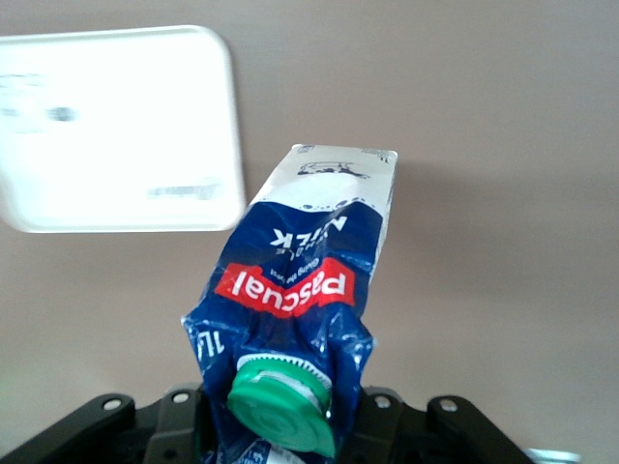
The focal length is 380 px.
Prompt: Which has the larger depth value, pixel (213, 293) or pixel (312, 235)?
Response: pixel (312, 235)

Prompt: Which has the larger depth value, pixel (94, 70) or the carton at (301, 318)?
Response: pixel (94, 70)

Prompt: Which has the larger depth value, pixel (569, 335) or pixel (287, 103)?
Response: pixel (569, 335)

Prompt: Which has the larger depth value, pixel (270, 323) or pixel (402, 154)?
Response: pixel (402, 154)

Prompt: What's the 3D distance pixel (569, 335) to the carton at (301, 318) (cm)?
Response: approximately 48.8 cm

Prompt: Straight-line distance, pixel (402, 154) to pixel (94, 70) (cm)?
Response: approximately 34.9 cm

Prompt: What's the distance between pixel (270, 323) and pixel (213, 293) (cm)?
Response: approximately 2.2 cm

